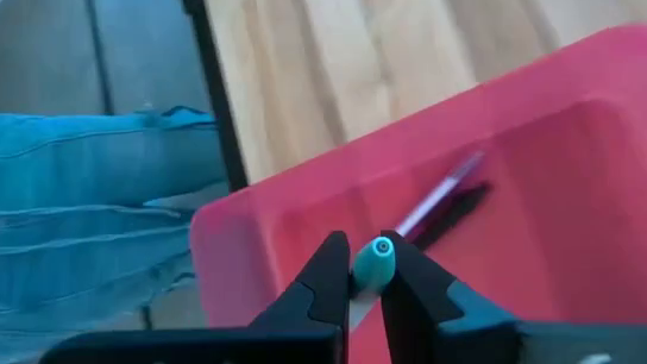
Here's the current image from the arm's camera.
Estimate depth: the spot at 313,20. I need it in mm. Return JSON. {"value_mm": 280}
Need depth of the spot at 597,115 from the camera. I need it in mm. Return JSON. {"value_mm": 186}
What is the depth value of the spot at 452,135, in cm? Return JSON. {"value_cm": 21.9}
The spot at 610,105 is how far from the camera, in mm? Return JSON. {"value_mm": 183}
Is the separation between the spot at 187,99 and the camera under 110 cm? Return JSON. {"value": false}
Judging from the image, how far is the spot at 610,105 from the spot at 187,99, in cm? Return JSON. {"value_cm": 164.7}
